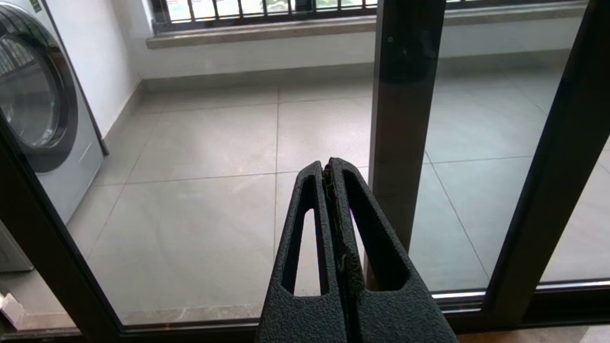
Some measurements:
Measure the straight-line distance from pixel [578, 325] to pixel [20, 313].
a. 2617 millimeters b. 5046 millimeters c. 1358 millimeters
c. 1358 millimeters
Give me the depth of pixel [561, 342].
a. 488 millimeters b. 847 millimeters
b. 847 millimeters
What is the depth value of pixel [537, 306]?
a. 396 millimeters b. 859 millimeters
b. 859 millimeters
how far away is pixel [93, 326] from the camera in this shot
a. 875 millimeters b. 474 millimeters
a. 875 millimeters
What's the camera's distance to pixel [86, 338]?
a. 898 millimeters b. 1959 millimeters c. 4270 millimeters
a. 898 millimeters
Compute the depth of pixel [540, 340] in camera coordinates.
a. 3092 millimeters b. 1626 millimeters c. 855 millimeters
c. 855 millimeters
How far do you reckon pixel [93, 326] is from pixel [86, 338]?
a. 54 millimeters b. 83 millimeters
a. 54 millimeters
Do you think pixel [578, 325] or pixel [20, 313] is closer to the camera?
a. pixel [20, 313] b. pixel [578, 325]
b. pixel [578, 325]
